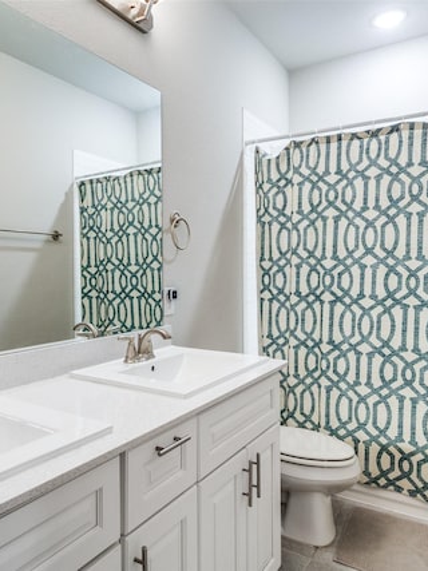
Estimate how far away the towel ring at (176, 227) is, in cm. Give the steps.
Edges: (177, 211), (181, 251)
Actual size ≈ 17.8 cm
Size in pixels = √((181 − 177)² + (251 − 211)²) = 40 px
Focal length ≈ 440 px
Distance = focal length × actual size ÷ size in pixels = 440 × 17.8 ÷ 40 = 195.8 cm
